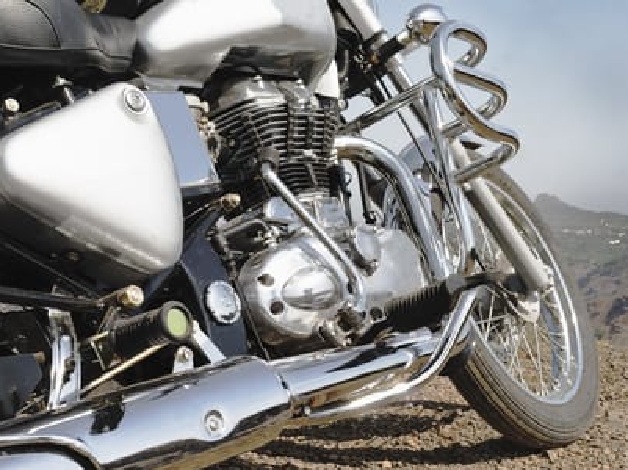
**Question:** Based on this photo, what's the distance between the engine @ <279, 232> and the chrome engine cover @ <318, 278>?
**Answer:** 0.12 metres

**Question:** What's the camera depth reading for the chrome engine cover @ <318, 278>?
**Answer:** 2.12 metres

